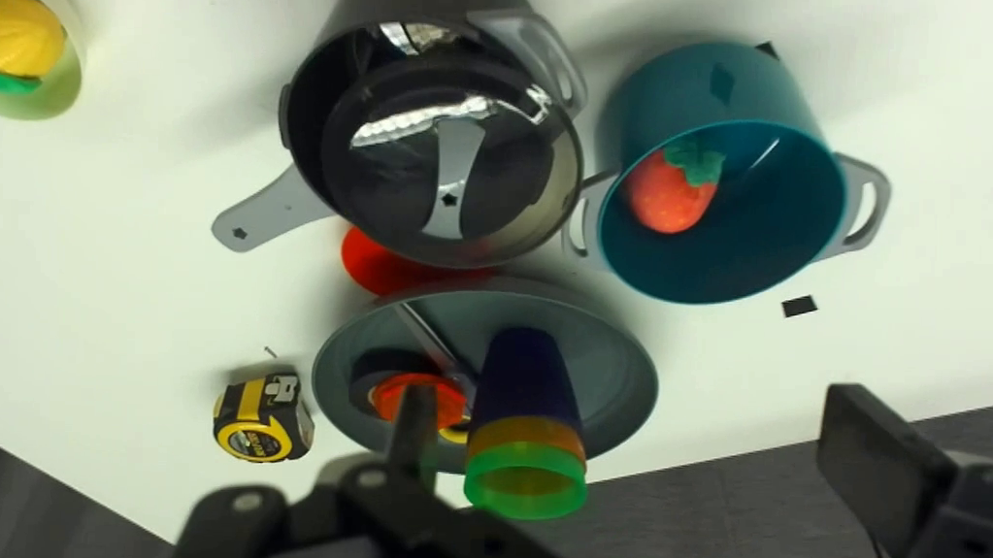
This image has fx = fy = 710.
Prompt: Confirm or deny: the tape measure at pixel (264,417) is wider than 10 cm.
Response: nope

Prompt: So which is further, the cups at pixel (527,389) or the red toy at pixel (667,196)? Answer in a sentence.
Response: Between the cups at pixel (527,389) and the red toy at pixel (667,196), the more distant from the lens is the cups.

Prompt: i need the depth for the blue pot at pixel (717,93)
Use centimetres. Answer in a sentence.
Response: The blue pot at pixel (717,93) lies at roughly 31.2 cm from the camera.

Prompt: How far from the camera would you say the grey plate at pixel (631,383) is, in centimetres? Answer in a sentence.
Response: From the lens, the grey plate at pixel (631,383) is about 52.1 cm away.

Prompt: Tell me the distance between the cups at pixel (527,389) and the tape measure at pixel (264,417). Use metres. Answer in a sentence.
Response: The actual distance between the cups at pixel (527,389) and the tape measure at pixel (264,417) is close to 0.217 m.

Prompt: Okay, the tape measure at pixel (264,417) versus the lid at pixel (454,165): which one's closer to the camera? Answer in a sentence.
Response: Checking the tape measure at pixel (264,417) against the lid at pixel (454,165), the one with less depth is the lid.

